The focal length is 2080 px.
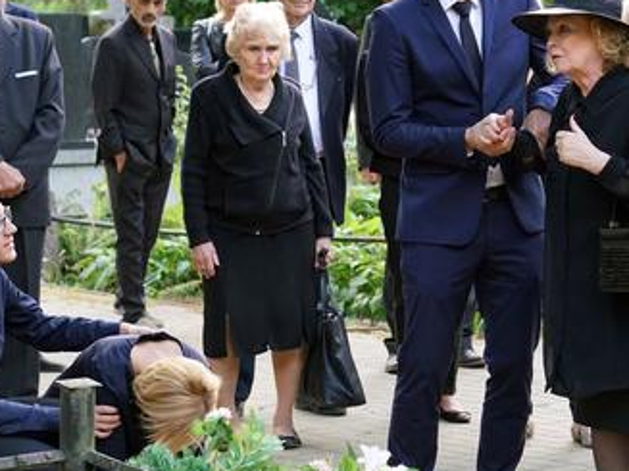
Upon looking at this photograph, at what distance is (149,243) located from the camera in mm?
12223

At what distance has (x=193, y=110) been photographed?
8.70 metres

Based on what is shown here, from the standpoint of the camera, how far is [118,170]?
11.9 m

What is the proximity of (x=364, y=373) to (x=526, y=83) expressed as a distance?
4032 millimetres

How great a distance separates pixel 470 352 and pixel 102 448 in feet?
15.3

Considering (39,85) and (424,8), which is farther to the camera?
(39,85)

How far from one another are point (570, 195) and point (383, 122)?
84 cm

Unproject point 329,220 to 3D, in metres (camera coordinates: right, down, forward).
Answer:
(0.07, -0.07, 8.97)

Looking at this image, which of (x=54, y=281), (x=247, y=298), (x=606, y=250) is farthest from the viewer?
(x=54, y=281)

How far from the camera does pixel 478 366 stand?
10.9 metres

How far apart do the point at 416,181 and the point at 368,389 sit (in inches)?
137

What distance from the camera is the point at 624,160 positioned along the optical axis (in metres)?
6.17

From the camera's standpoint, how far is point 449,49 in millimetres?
6897

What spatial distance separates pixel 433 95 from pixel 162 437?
1468 mm

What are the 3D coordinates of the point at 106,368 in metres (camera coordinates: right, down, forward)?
(-0.66, 0.42, 6.69)

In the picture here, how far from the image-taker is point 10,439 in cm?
680

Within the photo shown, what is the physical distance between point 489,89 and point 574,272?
2.97ft

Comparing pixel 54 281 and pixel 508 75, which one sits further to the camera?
pixel 54 281

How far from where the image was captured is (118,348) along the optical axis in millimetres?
6740

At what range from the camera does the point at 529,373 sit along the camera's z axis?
6942 mm

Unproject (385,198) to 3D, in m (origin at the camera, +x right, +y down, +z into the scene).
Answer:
(0.32, -0.17, 9.44)

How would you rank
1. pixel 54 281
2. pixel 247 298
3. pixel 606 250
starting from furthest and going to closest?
pixel 54 281, pixel 247 298, pixel 606 250
